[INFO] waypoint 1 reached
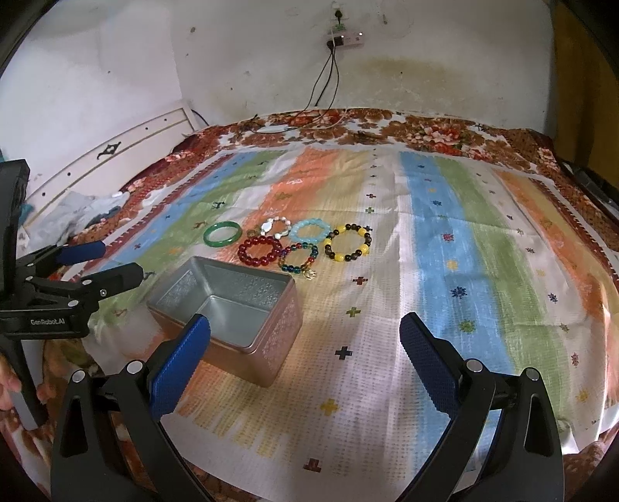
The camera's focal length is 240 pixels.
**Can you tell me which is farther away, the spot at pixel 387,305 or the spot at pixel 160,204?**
The spot at pixel 160,204 is deeper.

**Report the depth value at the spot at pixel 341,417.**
16.3 cm, roughly.

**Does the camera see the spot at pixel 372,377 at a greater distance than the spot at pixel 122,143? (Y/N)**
N.

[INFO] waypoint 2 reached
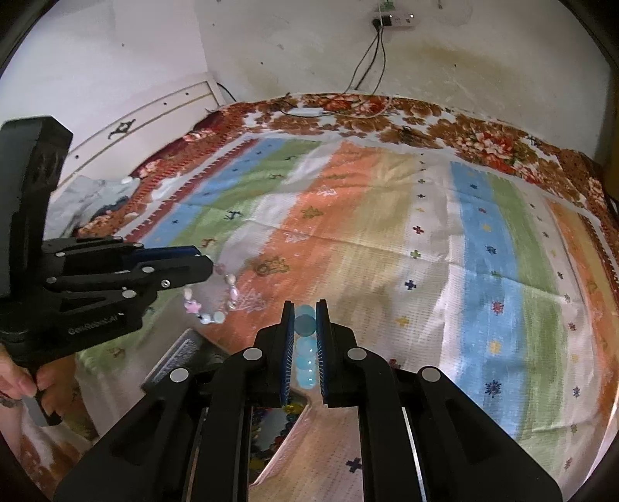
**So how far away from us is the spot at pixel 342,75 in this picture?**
It's about 80.4 cm away.

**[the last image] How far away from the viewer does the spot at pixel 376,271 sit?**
Depth: 31.7 cm.

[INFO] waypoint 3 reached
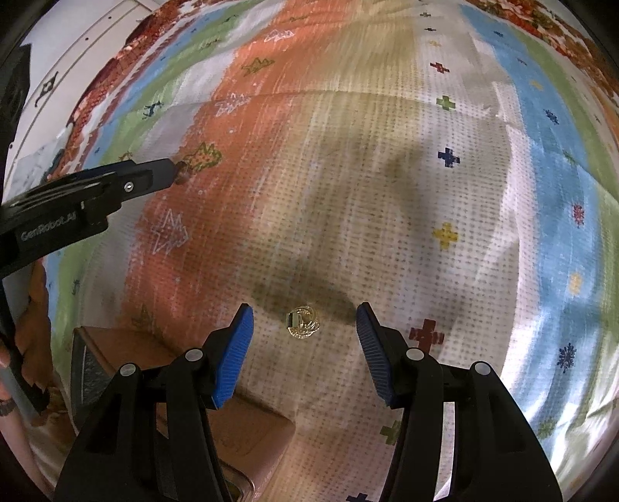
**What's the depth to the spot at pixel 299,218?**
About 14.3 cm.

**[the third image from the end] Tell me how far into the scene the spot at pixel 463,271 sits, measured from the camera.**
About 29.3 cm.

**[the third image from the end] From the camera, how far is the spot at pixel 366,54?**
That's 76.3 cm.

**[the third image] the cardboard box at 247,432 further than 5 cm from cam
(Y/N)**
Y.

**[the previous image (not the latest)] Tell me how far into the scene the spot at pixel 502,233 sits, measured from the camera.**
The depth is 33.7 cm.

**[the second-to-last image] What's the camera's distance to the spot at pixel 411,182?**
I'd say 46.8 cm.

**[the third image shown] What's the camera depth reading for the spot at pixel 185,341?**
14.2 cm, roughly.

